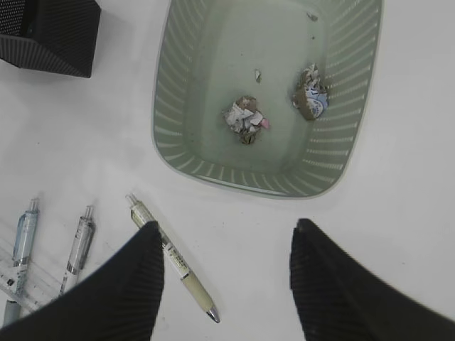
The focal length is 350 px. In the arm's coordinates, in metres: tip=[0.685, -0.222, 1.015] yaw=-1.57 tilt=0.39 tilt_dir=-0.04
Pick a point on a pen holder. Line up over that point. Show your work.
Pen holder: at (50, 35)
Going straight down, the gripper lands at: (219, 186)
Error right in the picture ≈ -0.121 m
Error up in the picture ≈ 0.109 m
Picture right, in the arm's axes = (cos(yaw), sin(yaw)) = (cos(-1.57), sin(-1.57)) = (0.001, -1.000)
Picture up, in the arm's axes = (-sin(yaw), cos(yaw)) = (1.000, 0.001)
Move = error right × picture right + error up × picture up = -0.121 × (0.001, -1.000) + 0.109 × (1.000, 0.001) = (0.109, 0.121) m
New position = tip + move = (0.685, -0.222) + (0.109, 0.121) = (0.794, -0.101) m
Length of the move = √(0.109² + 0.121²) = 0.163 m
Lined up already (within 0.02 m)? 0.163 ≥ 0.02, so no
